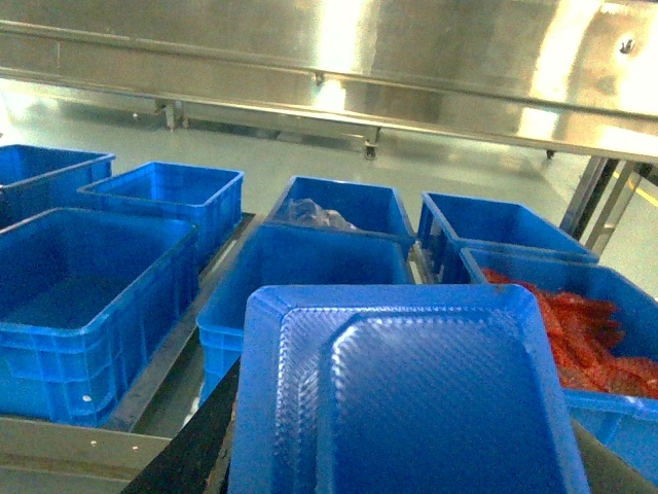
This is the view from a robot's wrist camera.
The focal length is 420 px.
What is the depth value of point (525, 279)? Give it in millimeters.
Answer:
Approx. 940 mm.
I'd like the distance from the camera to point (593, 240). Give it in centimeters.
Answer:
Approx. 118.0 cm.
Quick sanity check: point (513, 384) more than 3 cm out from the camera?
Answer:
Yes.
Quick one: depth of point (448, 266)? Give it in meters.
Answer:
Approx. 1.004 m.
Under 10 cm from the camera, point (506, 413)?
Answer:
Yes.
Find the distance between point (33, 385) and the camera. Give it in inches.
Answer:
Approx. 21.0 in.
